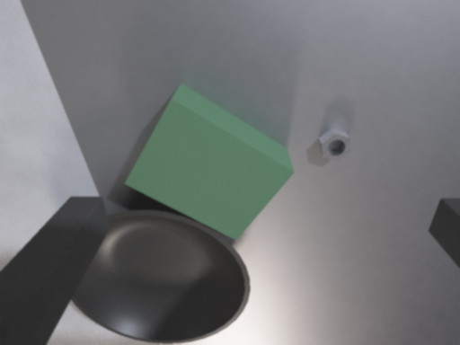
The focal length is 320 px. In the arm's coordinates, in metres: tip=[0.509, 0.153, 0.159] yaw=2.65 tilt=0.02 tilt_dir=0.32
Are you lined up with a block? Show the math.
Block: pixel (210, 164)
Going straight down, the gripper lands at: (257, 125)
Offset right in the image ~ -0.021 m
Offset up in the image ~ -0.009 m
Image right, in the arm's axes = (cos(yaw), sin(yaw)) = (cos(2.65), sin(2.65)) = (-0.882, 0.472)
Image up, in the arm's axes = (-sin(yaw), cos(yaw)) = (-0.472, -0.882)
Move = offset right * image right + offset up * image up = -0.021 * (-0.882, 0.472) + (-0.009) * (-0.472, -0.882) = (0.023, -0.002) m
New position = tip + move = (0.509, 0.153) + (0.023, -0.002) = (0.532, 0.151) m
Length of the move = sqrt(0.023**2 + (-0.002)**2) = 0.023 m
Lined up (within 0.02 m)? 0.023 >= 0.02, so no
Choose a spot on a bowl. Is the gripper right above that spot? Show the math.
Bowl: pixel (163, 279)
Going straight down, the gripper lands at: (257, 125)
Offset right in the image ~ -0.054 m
Offset up in the image ~ -0.102 m
Image right, in the arm's axes = (cos(yaw), sin(yaw)) = (cos(2.65), sin(2.65)) = (-0.882, 0.472)
Image up, in the arm's axes = (-sin(yaw), cos(yaw)) = (-0.472, -0.882)
Move = offset right * image right + offset up * image up = -0.054 * (-0.882, 0.472) + (-0.102) * (-0.472, -0.882) = (0.096, 0.064) m
New position = tip + move = (0.509, 0.153) + (0.096, 0.064) = (0.605, 0.217) m
Length of the move = sqrt(0.096**2 + 0.064**2) = 0.115 m
Lined up (within 0.02 m)? 0.115 >= 0.02, so no
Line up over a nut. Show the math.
Nut: pixel (338, 150)
Going straight down, the gripper lands at: (257, 125)
Offset right in the image ~ 0.039 m
Offset up in the image ~ -0.012 m
Image right, in the arm's axes = (cos(yaw), sin(yaw)) = (cos(2.65), sin(2.65)) = (-0.882, 0.472)
Image up, in the arm's axes = (-sin(yaw), cos(yaw)) = (-0.472, -0.882)
Move = offset right * image right + offset up * image up = 0.039 * (-0.882, 0.472) + (-0.012) * (-0.472, -0.882) = (-0.029, 0.029) m
New position = tip + move = (0.509, 0.153) + (-0.029, 0.029) = (0.480, 0.182) m
Length of the move = sqrt((-0.029)**2 + 0.029**2) = 0.041 m
Lined up to begin with (within 0.02 m)? 0.041 >= 0.02, so no
